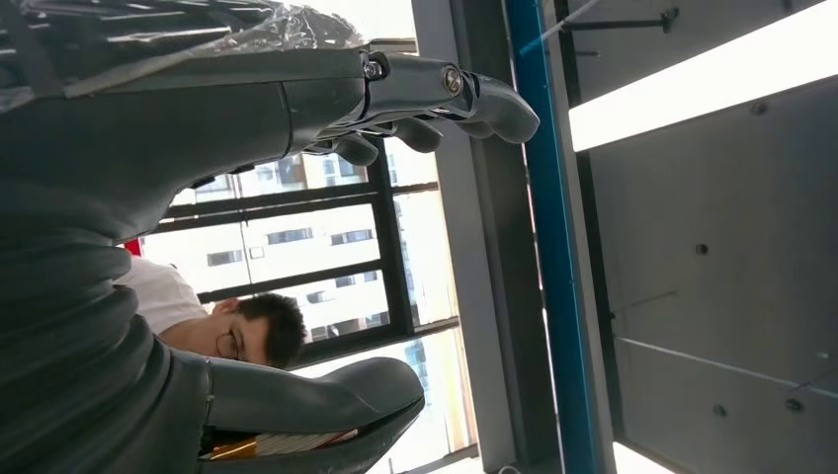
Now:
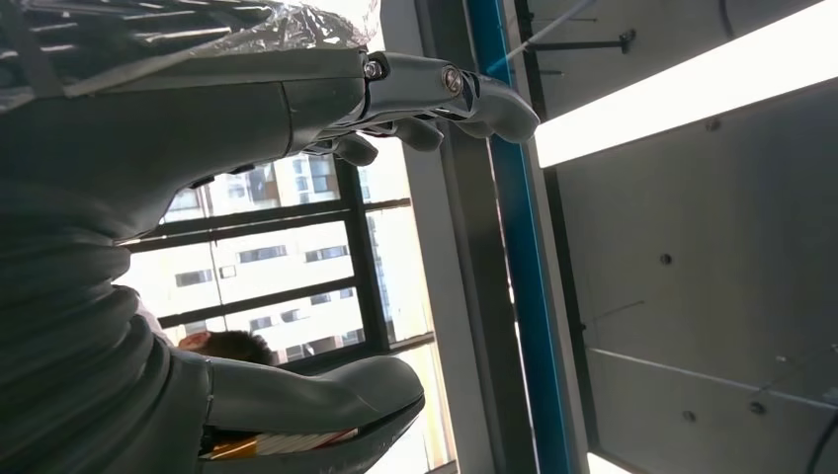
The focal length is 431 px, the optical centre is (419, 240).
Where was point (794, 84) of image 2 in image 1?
out of view
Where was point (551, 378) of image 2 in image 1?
[578, 366]
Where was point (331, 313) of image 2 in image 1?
[355, 296]
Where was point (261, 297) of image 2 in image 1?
[288, 278]
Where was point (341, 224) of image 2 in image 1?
[368, 207]
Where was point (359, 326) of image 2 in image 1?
[383, 309]
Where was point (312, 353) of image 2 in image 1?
[337, 333]
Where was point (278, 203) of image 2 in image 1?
[305, 186]
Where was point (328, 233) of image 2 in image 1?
[354, 216]
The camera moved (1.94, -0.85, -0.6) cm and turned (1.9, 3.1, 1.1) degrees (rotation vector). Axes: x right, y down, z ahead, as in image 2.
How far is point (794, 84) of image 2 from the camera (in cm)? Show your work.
Same point in image 1: out of view, so can't triangulate
Depth by eye ≈ 90.1 cm
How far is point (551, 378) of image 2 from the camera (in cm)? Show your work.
Same point in image 1: (578, 366)
Lens distortion: small
Without the rotation = (578, 366) rotated by (-1.9, -3.1, -1.1) degrees = (556, 376)
Parallax in x = 556 - 551 = 5 px, too small to triangulate
Depth by eye ≈ 173.6 cm
